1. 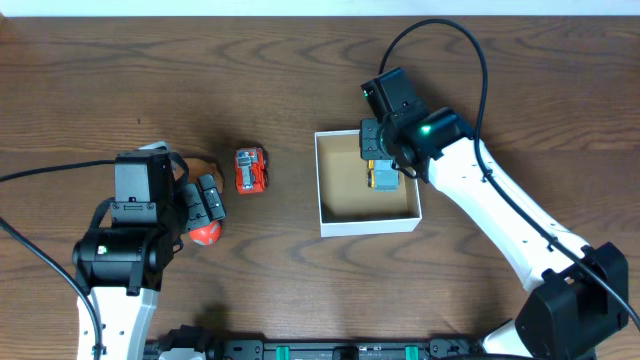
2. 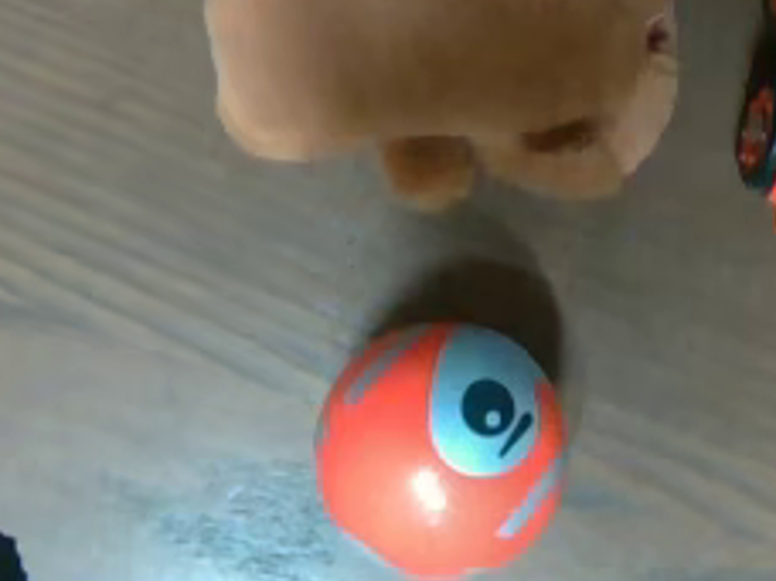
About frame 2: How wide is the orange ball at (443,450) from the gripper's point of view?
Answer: 5.4 cm.
